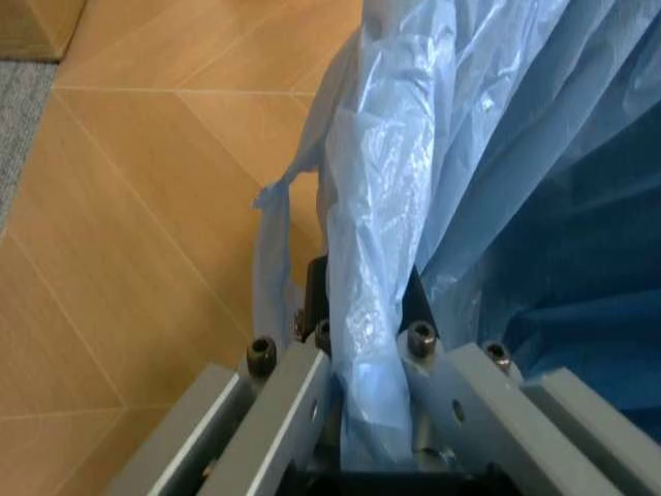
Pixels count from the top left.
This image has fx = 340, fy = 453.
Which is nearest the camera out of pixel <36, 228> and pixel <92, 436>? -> Pixel <92, 436>
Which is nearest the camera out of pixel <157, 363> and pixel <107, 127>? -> Pixel <157, 363>
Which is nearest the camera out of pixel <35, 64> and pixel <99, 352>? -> Pixel <99, 352>
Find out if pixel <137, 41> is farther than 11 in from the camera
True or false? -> True
